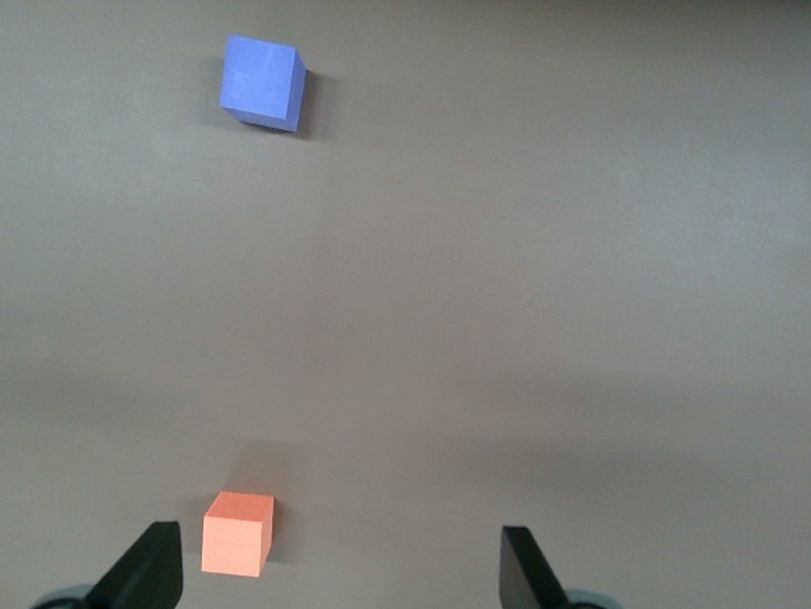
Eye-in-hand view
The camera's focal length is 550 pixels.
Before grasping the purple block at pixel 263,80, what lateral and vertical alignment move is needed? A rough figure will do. 9 cm to the left and 25 cm up in the gripper's frame.
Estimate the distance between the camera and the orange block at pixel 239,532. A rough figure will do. It's about 55 cm away.
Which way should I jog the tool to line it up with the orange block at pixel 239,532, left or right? Easy: left.
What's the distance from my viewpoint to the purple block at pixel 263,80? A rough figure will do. I'd estimate 47 cm.
